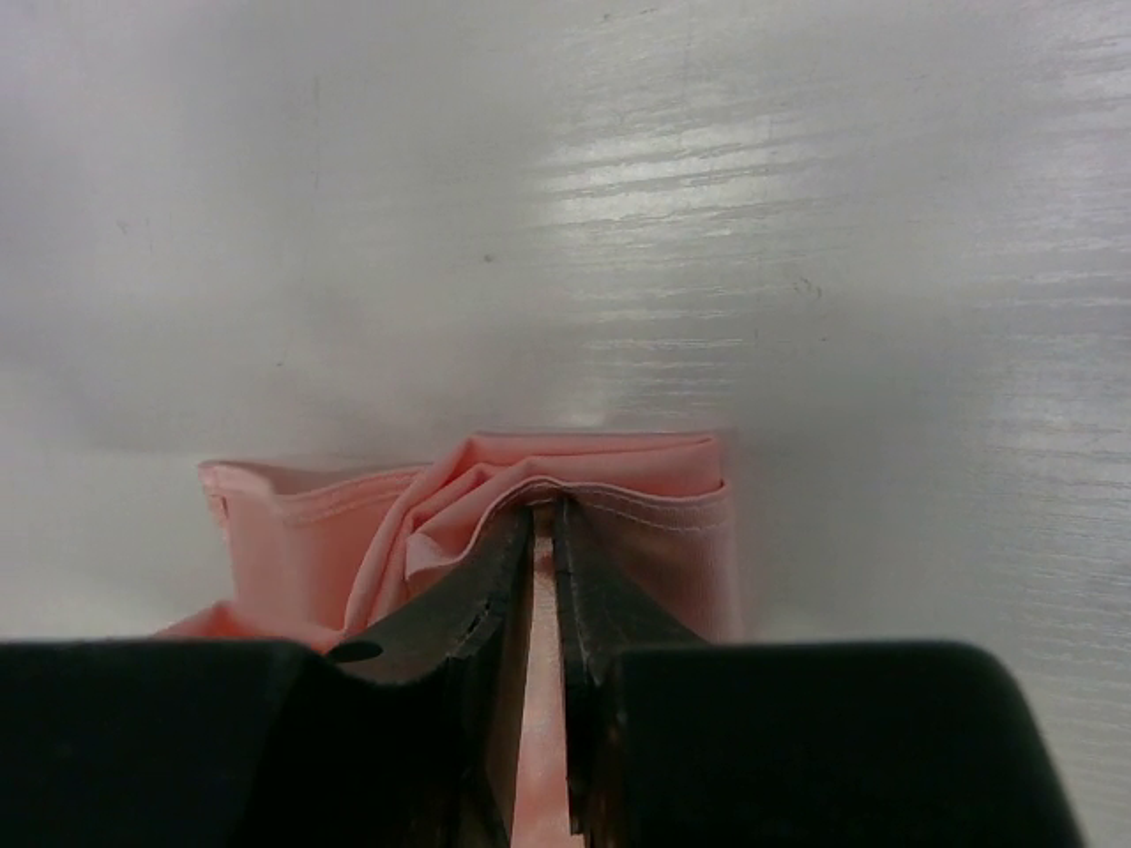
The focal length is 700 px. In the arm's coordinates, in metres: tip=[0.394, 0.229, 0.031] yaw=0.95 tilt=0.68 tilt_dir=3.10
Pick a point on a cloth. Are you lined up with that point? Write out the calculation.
Cloth: pixel (331, 548)
Going straight down, the gripper lands at: (544, 519)
Gap right in the image: about -0.065 m
Gap up in the image: about -0.022 m
Image right, in the arm's axes = (cos(yaw), sin(yaw)) = (cos(0.95), sin(0.95)) = (0.582, 0.813)
Image up, in the arm's axes = (-sin(yaw), cos(yaw)) = (-0.813, 0.582)
Move = gap right * image right + gap up * image up = -0.065 * (0.582, 0.813) + (-0.022) * (-0.813, 0.582) = (-0.020, -0.066) m
New position = tip + move = (0.394, 0.229) + (-0.020, -0.066) = (0.374, 0.163) m
Distance to move = sqrt((-0.020)^2 + (-0.066)^2) = 0.069 m
Lined up (within 0.02 m)? 0.069 >= 0.02, so no
